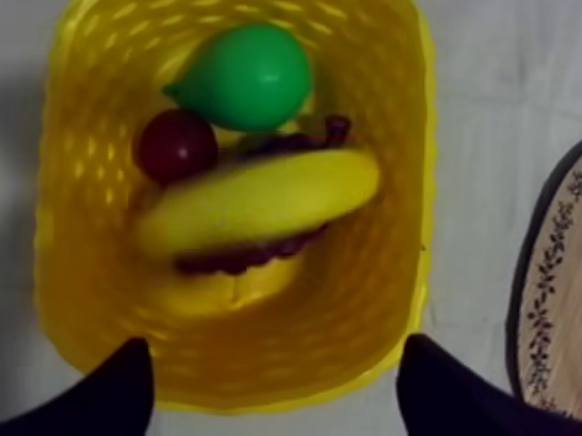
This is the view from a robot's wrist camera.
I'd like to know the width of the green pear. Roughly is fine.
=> ~7 cm
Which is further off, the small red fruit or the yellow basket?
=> the small red fruit
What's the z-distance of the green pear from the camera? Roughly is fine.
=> ~27 cm
